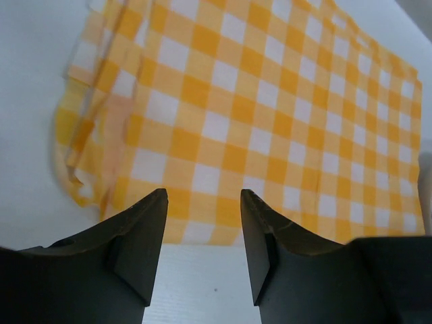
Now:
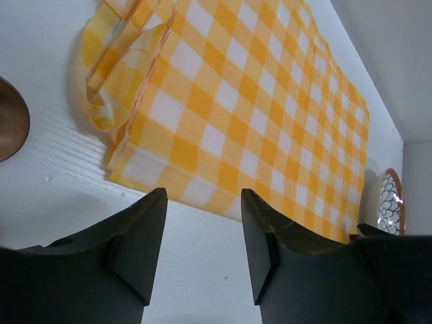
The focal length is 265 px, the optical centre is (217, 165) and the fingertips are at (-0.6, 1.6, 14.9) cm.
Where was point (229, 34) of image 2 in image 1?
[212, 58]
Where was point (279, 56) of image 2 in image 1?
[281, 57]
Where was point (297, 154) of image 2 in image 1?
[316, 161]
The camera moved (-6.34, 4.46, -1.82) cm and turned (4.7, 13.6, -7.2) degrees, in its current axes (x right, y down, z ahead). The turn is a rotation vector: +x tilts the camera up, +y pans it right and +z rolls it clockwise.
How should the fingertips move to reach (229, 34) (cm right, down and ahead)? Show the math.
In image 1: (212, 58)
Lens distortion: small
With the camera's turn undone = (212, 58) rotated by (-4.7, -13.6, 7.2) degrees = (161, 76)
Disparity in x = 161 − 229 = -68 px
Pixels from centre = 161 − 217 = -56 px
Depth = (focal length × move right − pixels from centre × move ahead) / disparity = (265 × (-6.34) − (-56) × (-1.82)) / (-68) = (-1680.1 − 101.92) / (-68) = -1782.02 / (-68) = 26.2 cm
Right of the camera = (x − centre x) × depth / focal length = (229 − 217) × 26.2 / 265 = 1.2 cm
Down from the camera = (y − centre y) × depth / focal length = (34 − 165) × 26.2 / 265 = -13.0 cm
From the fingertips = (right, down, depth) − fingertips = (1.2, -13.0, 26.2) − (-0.6, 1.6, 14.9) = (1.8, -14.6, 11.3) cm
Is that point where the fingertips would close? no
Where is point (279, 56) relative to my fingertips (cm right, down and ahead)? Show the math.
In image 1: (281, 57)
Lens distortion: small
With the camera's turn undone = (281, 57) rotated by (-4.7, -13.6, 7.2) degrees = (227, 89)
Disparity in x = 227 − 279 = -52 px
Pixels from centre = 227 − 217 = 10 px
Depth = (focal length × move right − pixels from centre × move ahead) / disparity = (265 × (-6.34) − 10 × (-1.82)) / (-52) = (-1680.1 − (-18.2)) / (-52) = -1661.9 / (-52) = 32.0 cm
Right of the camera ≈ 7.5 cm
Down from the camera ≈ -13.3 cm
From the fingertips = (right, down, depth) − fingertips = (7.5, -13.3, 32.0) − (-0.6, 1.6, 14.9) = (8.1, -14.9, 17.1) cm
Is that point where the fingertips would close? no
